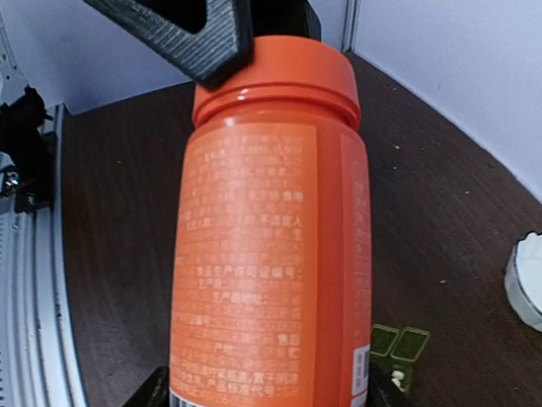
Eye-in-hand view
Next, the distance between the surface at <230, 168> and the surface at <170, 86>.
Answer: About 66.6 centimeters, straight-line.
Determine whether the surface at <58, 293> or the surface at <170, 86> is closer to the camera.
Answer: The surface at <58, 293> is closest.
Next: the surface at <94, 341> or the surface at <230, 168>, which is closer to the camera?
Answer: The surface at <230, 168>, by the look of it.
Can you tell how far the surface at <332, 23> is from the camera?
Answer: About 80.4 centimeters.
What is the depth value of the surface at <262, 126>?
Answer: 7.5 centimeters.
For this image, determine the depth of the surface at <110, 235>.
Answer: 40.8 centimeters or so.
